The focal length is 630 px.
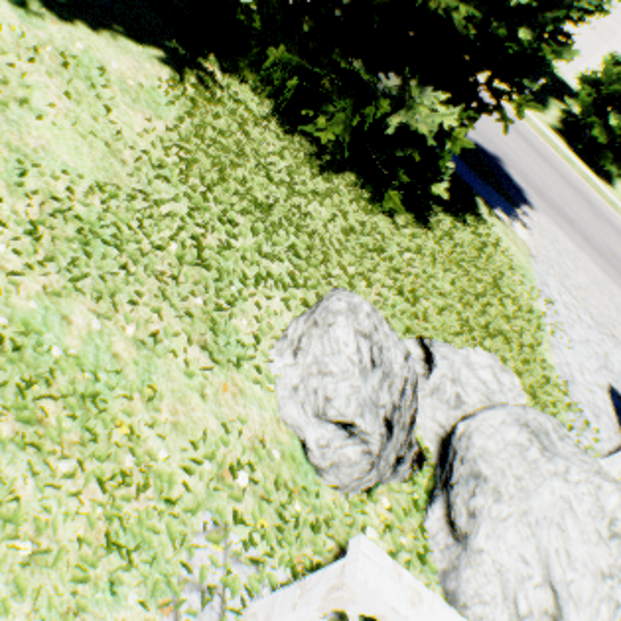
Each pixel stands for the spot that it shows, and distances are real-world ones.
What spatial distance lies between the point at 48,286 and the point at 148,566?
2.04 metres

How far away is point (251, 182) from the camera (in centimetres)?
751

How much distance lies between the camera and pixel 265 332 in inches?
242

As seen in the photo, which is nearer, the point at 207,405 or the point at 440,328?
the point at 207,405

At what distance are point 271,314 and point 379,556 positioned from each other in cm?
282

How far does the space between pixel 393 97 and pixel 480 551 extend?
603cm

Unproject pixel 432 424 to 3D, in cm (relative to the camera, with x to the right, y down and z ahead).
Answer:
(126, 113, 704)

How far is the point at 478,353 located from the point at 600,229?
53.6 feet

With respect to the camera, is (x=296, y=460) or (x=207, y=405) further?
(x=296, y=460)

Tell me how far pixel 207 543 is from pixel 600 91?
29.8m

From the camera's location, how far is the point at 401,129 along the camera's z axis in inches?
355

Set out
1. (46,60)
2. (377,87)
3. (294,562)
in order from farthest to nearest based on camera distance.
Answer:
(377,87) > (46,60) > (294,562)

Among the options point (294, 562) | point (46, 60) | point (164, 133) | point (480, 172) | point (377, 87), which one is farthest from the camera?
point (480, 172)

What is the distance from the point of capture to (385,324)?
6455 millimetres

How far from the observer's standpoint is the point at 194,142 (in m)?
7.01

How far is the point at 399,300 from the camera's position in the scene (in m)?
8.29

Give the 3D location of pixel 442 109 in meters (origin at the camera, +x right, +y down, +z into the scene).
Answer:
(1.76, -2.74, 8.28)

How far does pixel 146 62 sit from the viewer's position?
737 centimetres

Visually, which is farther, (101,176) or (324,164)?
(324,164)

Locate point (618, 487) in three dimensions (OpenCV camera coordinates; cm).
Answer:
(269, 149, 610)

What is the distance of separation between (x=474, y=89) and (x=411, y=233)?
2.37m

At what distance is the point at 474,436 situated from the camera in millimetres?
6089

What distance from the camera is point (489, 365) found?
7.78m
